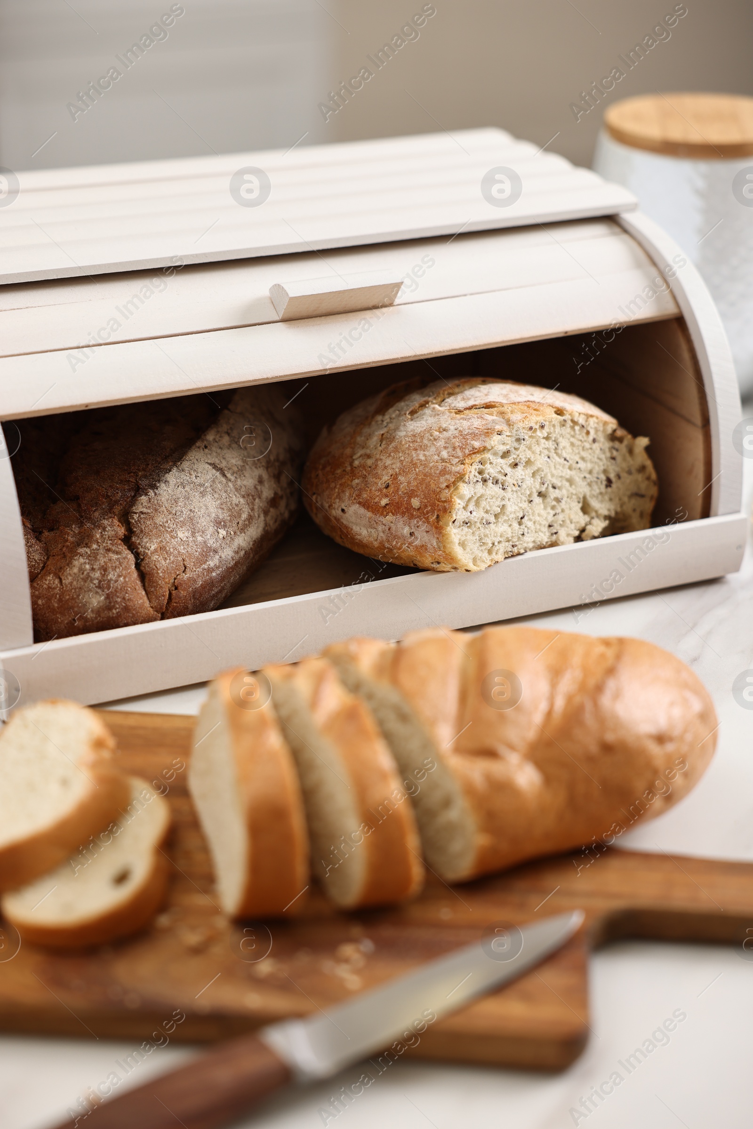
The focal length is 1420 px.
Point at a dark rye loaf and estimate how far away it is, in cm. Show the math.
Location: (154, 505)
Endpoints: (29, 568), (300, 433)
Apparent size = sqrt((300 - 29)^2 + (568 - 433)^2) = 303 px
Actual size: about 14.7 cm
Distance from the camera = focal length * actual size / apparent size = 1420 * 14.7 / 303 = 68.9 cm
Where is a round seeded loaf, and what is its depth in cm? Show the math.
Location: (476, 476)
Endpoints: (303, 482), (652, 468)
Apparent size = sqrt((652 - 303)^2 + (482 - 468)^2) = 349 px
Actual size: about 17.2 cm
Distance from the camera = focal length * actual size / apparent size = 1420 * 17.2 / 349 = 70.0 cm
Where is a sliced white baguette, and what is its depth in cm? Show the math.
Location: (247, 802)
Endpoints: (227, 671), (268, 915)
Apparent size = sqrt((268 - 227)^2 + (915 - 671)^2) = 247 px
Actual size: about 8.9 cm
Distance from the camera = focal length * actual size / apparent size = 1420 * 8.9 / 247 = 51.2 cm
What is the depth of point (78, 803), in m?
0.527
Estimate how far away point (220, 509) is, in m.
0.697
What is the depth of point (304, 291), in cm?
64.1
